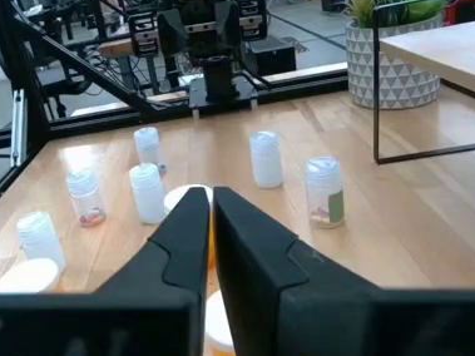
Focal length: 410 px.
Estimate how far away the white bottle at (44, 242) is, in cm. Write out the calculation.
Physical size ~ 3.3 cm
Endpoints: (23, 250), (57, 238)
Apparent size = sqrt((57 - 23)**2 + (250 - 238)**2) = 36 px
Depth = focal length * physical size / apparent size = 410 * 3.3 / 36 = 37.6 cm
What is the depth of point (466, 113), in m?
0.557
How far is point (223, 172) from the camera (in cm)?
53.6
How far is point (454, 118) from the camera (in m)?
0.552
